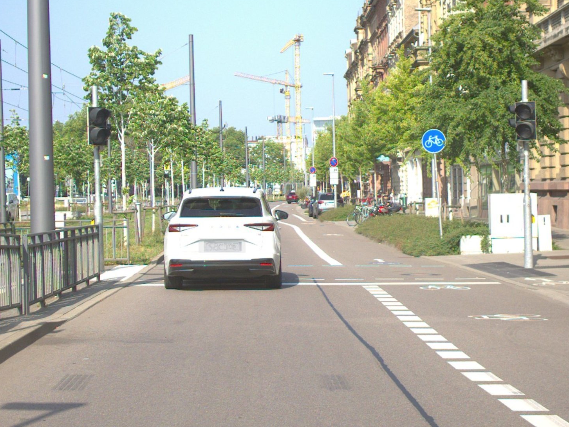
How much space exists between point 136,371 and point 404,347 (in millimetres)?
2949

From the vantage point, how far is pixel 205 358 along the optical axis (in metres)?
11.9

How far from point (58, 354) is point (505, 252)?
20554 millimetres

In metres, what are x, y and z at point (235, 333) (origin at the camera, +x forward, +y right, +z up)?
(13.99, -0.51, -1.24)

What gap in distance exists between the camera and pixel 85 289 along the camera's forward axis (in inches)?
783

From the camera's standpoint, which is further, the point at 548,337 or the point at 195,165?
the point at 195,165

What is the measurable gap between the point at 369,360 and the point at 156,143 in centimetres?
3424

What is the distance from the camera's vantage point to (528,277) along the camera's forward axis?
22.8m

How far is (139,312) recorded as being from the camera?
54.2ft

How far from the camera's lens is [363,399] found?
9606 millimetres

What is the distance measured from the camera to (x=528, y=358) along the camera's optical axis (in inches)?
473

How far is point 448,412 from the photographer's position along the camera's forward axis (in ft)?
29.9

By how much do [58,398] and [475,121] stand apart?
24889mm

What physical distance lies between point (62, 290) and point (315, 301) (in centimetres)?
342

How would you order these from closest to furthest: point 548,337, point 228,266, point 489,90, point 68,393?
point 68,393 → point 548,337 → point 228,266 → point 489,90

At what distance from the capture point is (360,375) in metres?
10.9

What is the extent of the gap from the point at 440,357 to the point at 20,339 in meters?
3.86

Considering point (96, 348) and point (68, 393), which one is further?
point (96, 348)

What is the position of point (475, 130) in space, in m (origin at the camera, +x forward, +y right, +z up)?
(33.33, 4.73, 2.05)

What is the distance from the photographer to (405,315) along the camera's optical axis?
15.9 metres

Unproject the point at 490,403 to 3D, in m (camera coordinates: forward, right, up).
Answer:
(9.41, 1.44, -1.32)

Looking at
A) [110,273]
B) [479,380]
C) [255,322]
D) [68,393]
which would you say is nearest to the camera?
[68,393]

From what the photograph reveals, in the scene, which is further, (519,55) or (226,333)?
(519,55)
